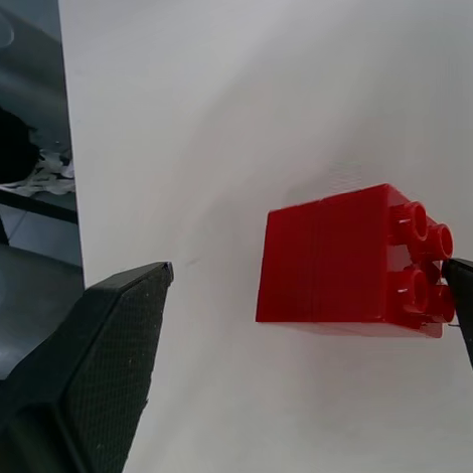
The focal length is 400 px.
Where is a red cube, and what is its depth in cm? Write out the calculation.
Pixel: (351, 266)
Edges: (262, 258), (441, 261)
Size in pixels = sqrt((441 - 262)**2 + (261 - 258)**2) = 179 px
Actual size ~ 4.6 cm
Distance = focal length * actual size / size in pixels = 400 * 4.6 / 179 = 10.3 cm
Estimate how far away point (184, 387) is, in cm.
10.7
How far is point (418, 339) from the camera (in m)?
0.10
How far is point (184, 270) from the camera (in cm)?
12.9
